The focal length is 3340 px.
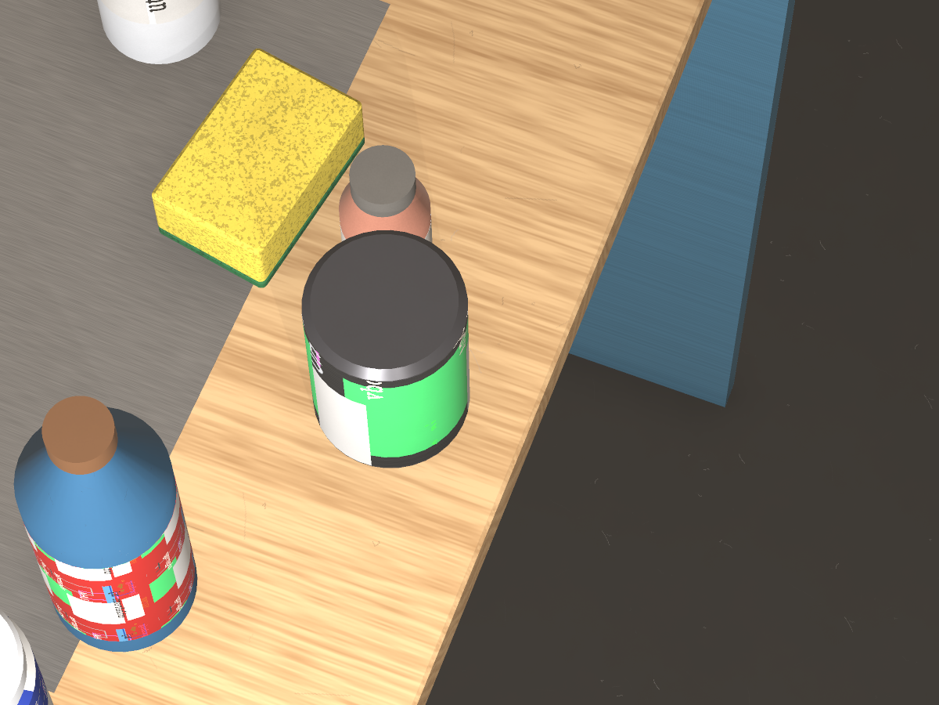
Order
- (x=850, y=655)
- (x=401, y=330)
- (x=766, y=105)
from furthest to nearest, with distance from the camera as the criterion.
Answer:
(x=850, y=655)
(x=766, y=105)
(x=401, y=330)

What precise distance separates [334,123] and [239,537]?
0.20 metres

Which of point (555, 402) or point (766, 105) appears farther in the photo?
point (555, 402)

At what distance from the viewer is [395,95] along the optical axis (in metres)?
1.65

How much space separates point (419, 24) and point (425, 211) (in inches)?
6.49

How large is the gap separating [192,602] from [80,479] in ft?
0.54

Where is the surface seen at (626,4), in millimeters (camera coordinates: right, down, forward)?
(78, -174, 1666)

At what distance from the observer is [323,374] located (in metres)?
1.49

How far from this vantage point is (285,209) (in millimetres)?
1576

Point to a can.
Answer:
(387, 348)

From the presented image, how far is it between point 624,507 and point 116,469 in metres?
1.13

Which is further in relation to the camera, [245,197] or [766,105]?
[766,105]

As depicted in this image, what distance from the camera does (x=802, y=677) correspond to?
2.44 m

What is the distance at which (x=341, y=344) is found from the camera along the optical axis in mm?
1471

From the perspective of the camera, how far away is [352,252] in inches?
58.63

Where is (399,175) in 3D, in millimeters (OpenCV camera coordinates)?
(-32, -80, 1505)

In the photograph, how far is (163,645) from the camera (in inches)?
60.28

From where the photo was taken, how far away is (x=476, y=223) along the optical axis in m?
1.62
